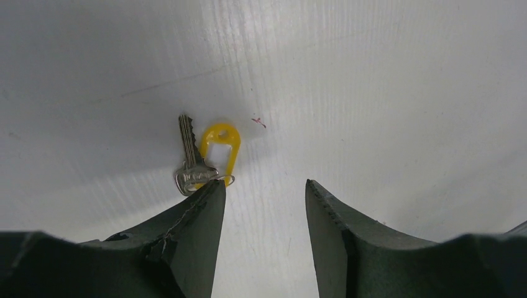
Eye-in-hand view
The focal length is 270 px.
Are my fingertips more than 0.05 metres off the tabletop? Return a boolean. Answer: false
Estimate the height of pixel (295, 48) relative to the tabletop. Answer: 0.000 metres
